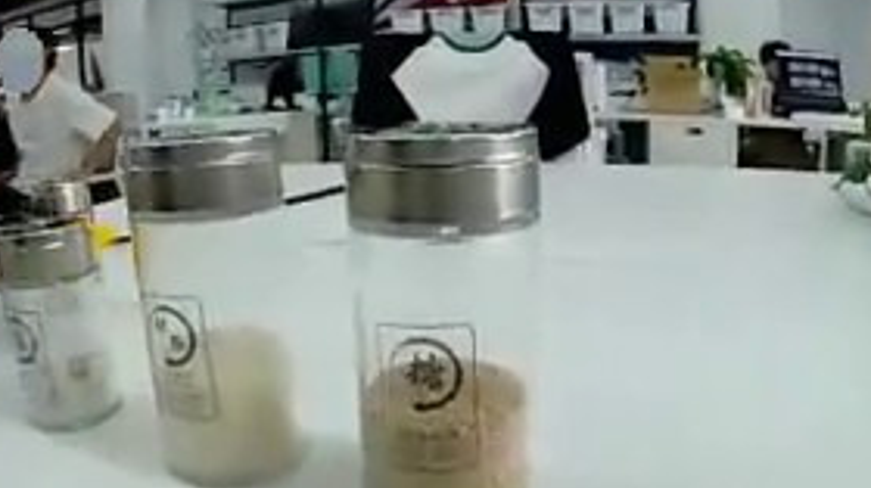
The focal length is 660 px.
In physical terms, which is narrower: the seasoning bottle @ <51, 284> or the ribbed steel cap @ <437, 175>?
ribbed steel cap

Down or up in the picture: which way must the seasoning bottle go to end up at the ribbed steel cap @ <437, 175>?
up

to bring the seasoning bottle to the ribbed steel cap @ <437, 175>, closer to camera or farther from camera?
closer

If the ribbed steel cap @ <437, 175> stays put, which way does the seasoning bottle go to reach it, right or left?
right

